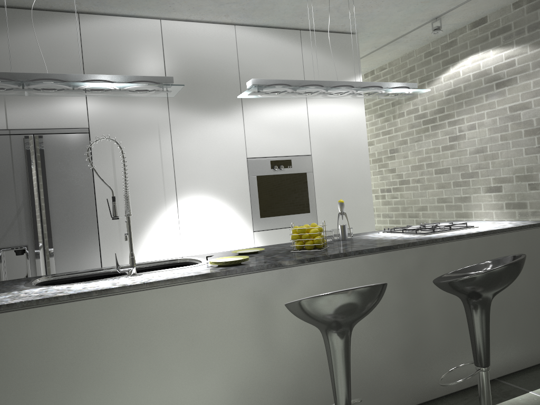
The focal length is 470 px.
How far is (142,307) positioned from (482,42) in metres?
4.47

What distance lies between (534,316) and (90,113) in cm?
369

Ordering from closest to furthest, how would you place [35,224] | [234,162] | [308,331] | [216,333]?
[216,333] < [308,331] < [35,224] < [234,162]

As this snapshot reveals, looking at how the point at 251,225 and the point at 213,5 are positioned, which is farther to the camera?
the point at 251,225

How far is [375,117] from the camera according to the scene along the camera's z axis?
21.6 ft

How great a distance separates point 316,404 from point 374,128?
482 centimetres

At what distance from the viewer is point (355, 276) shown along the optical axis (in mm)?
2624

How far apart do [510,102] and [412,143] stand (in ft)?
4.78

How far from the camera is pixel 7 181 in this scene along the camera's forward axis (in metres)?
3.57

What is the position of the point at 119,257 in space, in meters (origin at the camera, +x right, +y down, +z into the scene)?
(-1.26, 0.46, 3.92)

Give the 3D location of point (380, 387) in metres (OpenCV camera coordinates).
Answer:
(0.63, 1.05, 2.67)

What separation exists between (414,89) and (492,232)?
122cm

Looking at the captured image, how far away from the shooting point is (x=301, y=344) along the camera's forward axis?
2471mm

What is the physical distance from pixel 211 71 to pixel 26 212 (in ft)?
6.53

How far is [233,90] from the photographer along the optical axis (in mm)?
4390

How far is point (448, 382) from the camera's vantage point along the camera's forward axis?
2.88 metres

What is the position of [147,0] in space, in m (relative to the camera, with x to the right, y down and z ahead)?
(-0.99, -1.63, 3.78)

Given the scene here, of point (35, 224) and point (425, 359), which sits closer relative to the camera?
point (425, 359)

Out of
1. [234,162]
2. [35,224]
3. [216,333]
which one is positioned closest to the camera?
[216,333]

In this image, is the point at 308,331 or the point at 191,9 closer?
the point at 308,331

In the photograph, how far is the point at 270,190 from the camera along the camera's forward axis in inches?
177

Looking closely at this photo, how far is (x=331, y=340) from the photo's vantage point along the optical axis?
79.6 inches

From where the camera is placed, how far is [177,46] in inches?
165
